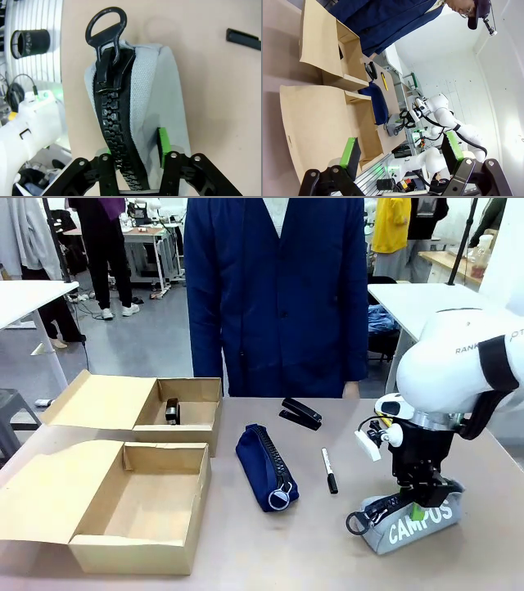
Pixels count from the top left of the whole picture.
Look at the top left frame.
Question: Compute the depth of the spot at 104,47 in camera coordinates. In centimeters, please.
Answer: 11

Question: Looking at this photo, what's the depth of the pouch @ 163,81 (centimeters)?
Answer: 13

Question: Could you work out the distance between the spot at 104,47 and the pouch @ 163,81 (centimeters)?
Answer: 6

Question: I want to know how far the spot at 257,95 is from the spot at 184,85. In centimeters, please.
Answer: 10

